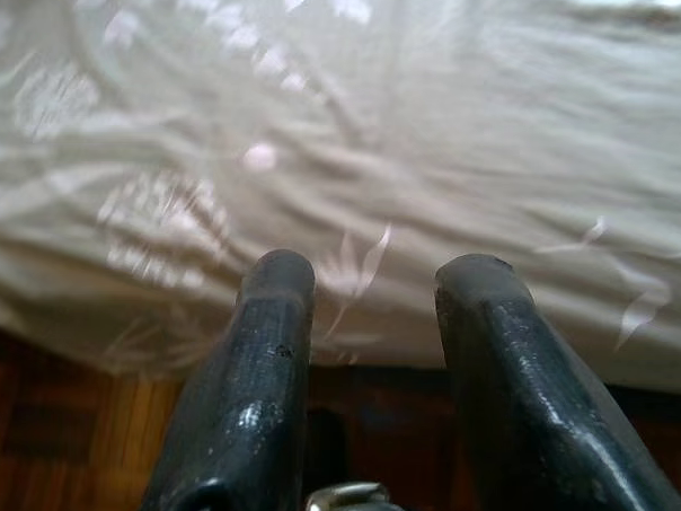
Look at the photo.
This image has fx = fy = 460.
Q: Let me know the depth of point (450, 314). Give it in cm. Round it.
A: 9cm
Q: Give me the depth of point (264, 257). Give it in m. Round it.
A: 0.10m
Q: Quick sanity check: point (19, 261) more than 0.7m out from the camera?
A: no
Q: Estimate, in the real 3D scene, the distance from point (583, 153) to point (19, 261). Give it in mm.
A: 397mm
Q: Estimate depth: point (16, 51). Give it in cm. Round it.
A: 33cm
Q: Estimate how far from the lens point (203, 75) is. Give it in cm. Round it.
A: 33cm
